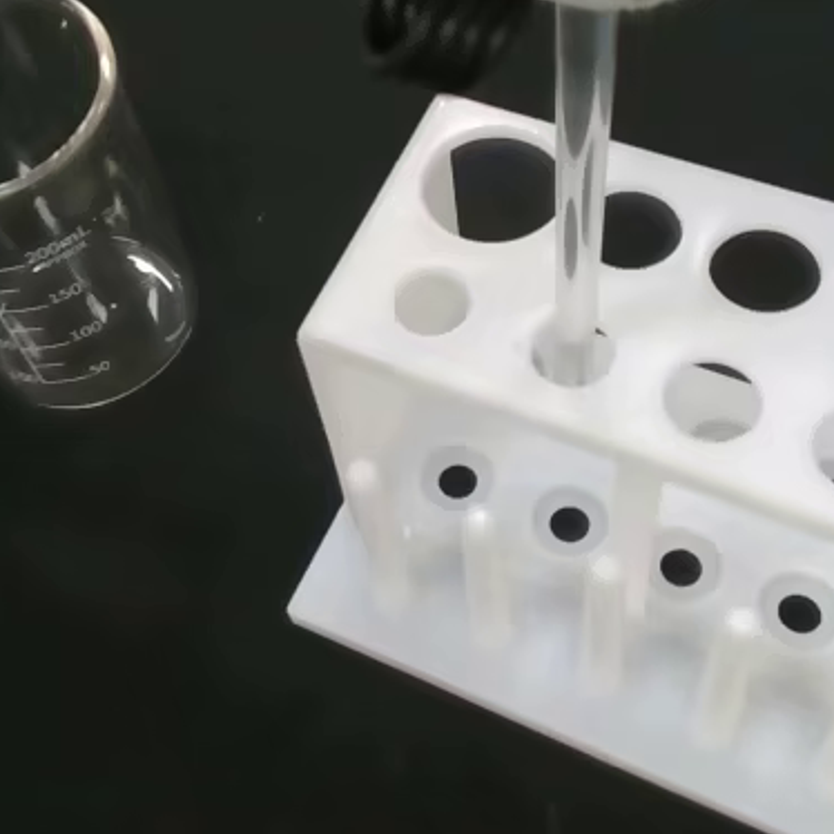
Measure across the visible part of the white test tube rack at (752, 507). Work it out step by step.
Physical size ≈ 13.4 cm
Edges: (648, 778), (811, 198)
Size in the image = √((811 - 648)² + (778 - 198)²) = 602 px
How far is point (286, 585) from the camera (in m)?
0.35
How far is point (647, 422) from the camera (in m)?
0.26
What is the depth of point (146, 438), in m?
0.37
